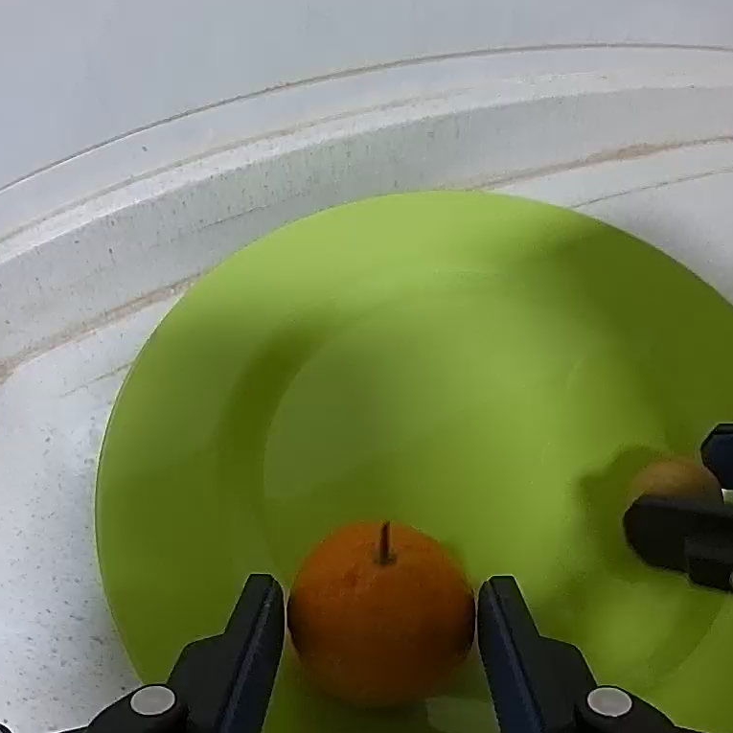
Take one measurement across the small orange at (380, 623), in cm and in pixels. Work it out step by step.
Actual span ≈ 3.7 cm
Edges: (380, 522), (380, 706)
Span in the image = 706 - 522 = 184 px
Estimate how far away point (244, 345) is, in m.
0.178
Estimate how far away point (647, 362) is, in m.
0.186
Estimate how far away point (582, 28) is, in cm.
21.4
